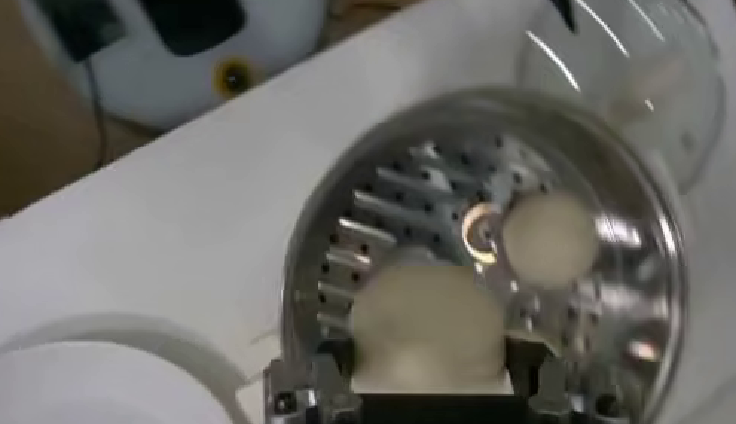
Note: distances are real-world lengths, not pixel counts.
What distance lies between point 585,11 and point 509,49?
0.359ft

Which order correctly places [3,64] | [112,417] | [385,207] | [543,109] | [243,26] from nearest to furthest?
[543,109], [385,207], [112,417], [243,26], [3,64]

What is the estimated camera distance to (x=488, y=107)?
35.1cm

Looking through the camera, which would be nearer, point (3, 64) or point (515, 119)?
point (515, 119)

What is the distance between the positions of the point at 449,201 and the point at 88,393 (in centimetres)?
38.1

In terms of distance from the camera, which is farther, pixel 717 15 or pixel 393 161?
pixel 717 15

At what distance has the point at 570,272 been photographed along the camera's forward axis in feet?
1.192

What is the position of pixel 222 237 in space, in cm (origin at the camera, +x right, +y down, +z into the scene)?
(-14.5, 2.6, 50.1)

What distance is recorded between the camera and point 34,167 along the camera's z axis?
1176 millimetres

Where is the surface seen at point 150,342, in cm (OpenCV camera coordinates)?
(-21.2, 12.9, 48.8)

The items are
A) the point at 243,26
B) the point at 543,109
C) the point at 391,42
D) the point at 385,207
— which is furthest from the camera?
the point at 243,26

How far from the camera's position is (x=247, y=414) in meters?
0.499

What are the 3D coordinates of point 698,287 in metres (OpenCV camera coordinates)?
(0.419, 0.096, 0.579)

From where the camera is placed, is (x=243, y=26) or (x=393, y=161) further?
(x=243, y=26)

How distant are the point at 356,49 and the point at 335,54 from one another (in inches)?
0.92

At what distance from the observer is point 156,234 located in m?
0.492

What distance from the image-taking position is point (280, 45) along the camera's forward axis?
3.426 ft

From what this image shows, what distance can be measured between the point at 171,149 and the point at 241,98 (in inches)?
3.36

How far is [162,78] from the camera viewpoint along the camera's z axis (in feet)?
3.237

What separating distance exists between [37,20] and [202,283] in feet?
2.470

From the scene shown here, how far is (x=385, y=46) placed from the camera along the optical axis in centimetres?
54.1

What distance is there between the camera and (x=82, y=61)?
0.960m

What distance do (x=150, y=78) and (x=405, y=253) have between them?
79.6 centimetres
